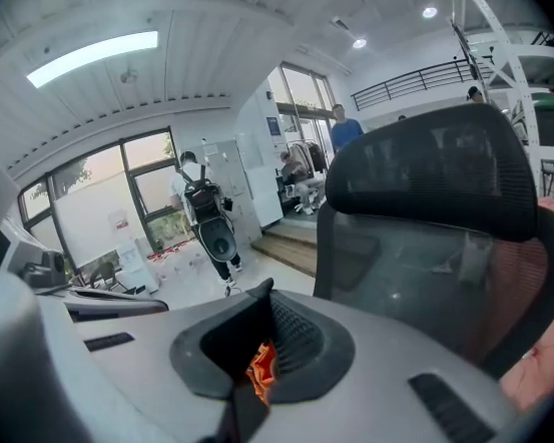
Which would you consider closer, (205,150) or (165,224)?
(205,150)

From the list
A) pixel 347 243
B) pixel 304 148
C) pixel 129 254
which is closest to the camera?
pixel 347 243

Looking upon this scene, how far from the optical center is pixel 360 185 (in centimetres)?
27.3

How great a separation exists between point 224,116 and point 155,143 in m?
1.442

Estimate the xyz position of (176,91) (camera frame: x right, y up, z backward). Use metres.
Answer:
(-1.592, 2.108, -1.666)

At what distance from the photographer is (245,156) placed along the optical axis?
8.302ft

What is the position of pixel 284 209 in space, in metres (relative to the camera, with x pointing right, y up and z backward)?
(0.145, 0.236, -3.078)

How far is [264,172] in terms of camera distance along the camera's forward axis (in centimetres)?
266.4

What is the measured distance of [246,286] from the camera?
1683mm

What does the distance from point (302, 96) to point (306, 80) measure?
898 millimetres

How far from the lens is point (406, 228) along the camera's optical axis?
0.236 m

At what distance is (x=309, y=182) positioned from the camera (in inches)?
103.03

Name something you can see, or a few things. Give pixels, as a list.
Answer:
- orange fabric (260, 366)

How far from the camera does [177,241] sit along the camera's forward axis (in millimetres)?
2593

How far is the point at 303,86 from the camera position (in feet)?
12.930

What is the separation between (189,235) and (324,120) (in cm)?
545.5

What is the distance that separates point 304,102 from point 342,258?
5.309 meters

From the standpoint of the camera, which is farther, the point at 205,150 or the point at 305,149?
the point at 305,149
